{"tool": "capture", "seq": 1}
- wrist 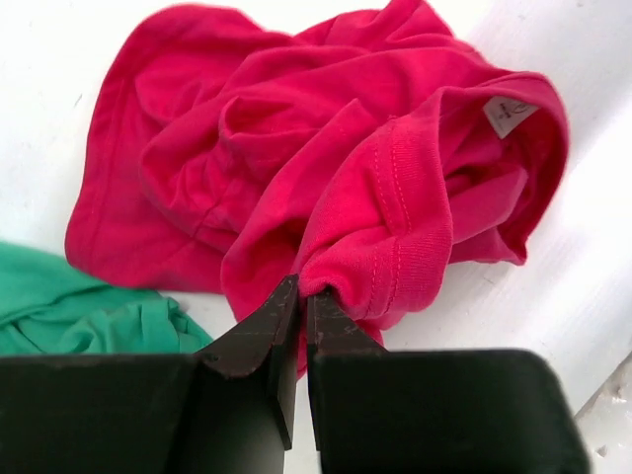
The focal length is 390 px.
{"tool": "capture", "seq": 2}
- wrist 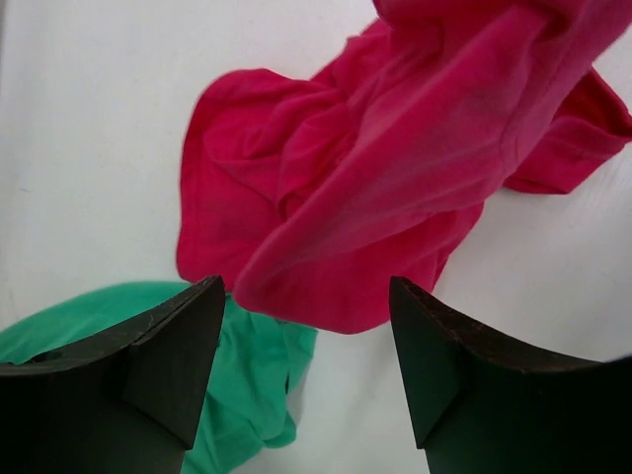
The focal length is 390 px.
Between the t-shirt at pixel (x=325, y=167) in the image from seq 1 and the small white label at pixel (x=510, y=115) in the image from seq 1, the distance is 0.11 metres.
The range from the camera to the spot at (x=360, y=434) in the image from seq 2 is 0.36 metres.
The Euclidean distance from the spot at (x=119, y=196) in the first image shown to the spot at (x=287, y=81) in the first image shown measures 0.15 metres.
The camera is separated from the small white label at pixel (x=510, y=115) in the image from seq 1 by 0.21 metres.
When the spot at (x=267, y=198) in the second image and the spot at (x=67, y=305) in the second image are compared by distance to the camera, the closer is the spot at (x=267, y=198) in the second image.
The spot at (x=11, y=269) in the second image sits 0.50 metres from the camera.
